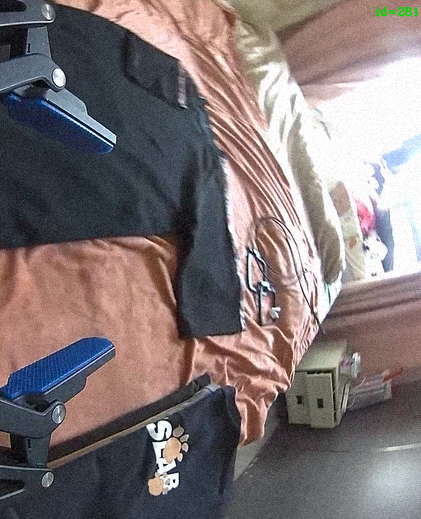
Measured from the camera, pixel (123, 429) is 0.3 meters away.
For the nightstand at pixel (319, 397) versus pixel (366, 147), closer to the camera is the nightstand at pixel (319, 397).
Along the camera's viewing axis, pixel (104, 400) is 0.3 meters out.
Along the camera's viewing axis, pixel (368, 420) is 1.2 meters out.
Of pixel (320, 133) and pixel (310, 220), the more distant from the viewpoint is pixel (320, 133).
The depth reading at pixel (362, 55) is 1.1 meters.
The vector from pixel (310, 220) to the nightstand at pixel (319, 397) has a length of 1.0 meters.
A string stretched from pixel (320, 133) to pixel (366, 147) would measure 0.4 meters.
